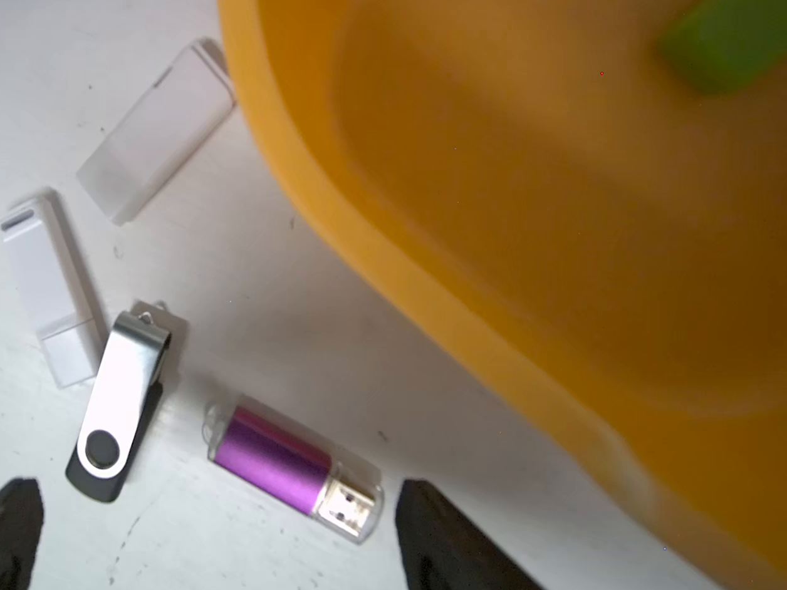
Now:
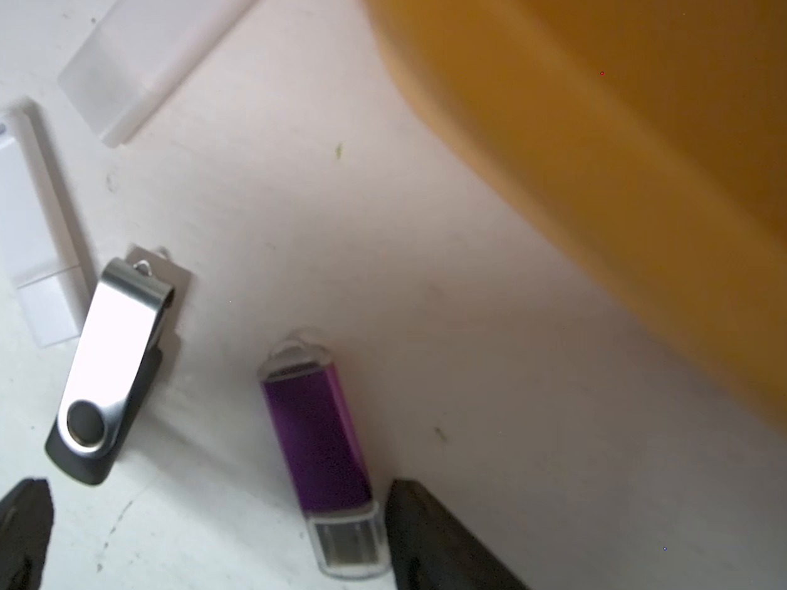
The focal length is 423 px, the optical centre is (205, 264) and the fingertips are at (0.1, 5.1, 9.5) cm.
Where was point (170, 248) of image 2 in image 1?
[166, 301]
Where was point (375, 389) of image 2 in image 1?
[330, 404]
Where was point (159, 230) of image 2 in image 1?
[157, 287]
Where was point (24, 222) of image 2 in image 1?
[48, 285]
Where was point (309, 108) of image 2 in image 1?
[269, 193]
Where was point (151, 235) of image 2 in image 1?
[151, 292]
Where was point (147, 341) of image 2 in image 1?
[150, 377]
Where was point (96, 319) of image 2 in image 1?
[109, 362]
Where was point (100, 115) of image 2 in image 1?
[110, 201]
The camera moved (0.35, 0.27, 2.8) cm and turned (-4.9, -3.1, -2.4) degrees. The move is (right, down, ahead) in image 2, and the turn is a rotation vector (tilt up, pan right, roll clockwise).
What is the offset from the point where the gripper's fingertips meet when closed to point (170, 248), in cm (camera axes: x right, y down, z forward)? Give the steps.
In image 1: (166, 301)
Lens distortion: small
Corrected for the turn = (166, 301) rotated by (4.9, 3.1, 2.4) degrees = (188, 263)
Shift in x = 188 - 170 = 18 px
Pixels from centre = 188 - 205 = -17 px
Depth = (focal length * move right - pixels from centre * move ahead) / shift = (423 * 0.35 - (-17) * 2.8) / 18 = (148.05 - (-47.6)) / 18 = 195.65 / 18 = 10.9 cm
Right of the camera = (x - centre x) * depth / focal length = (170 - 205) * 10.9 / 423 = -0.9 cm
Down from the camera = (y - centre y) * depth / focal length = (248 - 264) * 10.9 / 423 = -0.4 cm
Offset = (right, down, depth) - fingertips = (-0.9, -0.4, 10.9) - (0.1, 5.1, 9.5) = (-1.0, -5.5, 1.4) cm
Between the fingers? no
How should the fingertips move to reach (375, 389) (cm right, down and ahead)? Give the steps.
In image 1: (330, 404)
Lens distortion: small
Corrected for the turn = (330, 404) rotated by (4.9, 3.1, 2.4) degrees = (347, 372)
Shift in x = 347 - 375 = -28 px
Pixels from centre = 347 - 205 = 142 px
Depth = (focal length * move right - pixels from centre * move ahead) / shift = (423 * 0.35 - 142 * 2.8) / (-28) = (148.05 - 397.6) / (-28) = -249.55 / (-28) = 8.9 cm
Right of the camera = (x - centre x) * depth / focal length = (375 - 205) * 8.9 / 423 = 3.6 cm
Down from the camera = (y - centre y) * depth / focal length = (389 - 264) * 8.9 / 423 = 2.6 cm
Offset = (right, down, depth) - fingertips = (3.6, 2.6, 8.9) - (0.1, 5.1, 9.5) = (3.5, -2.5, -0.6) cm
Between the fingers? no
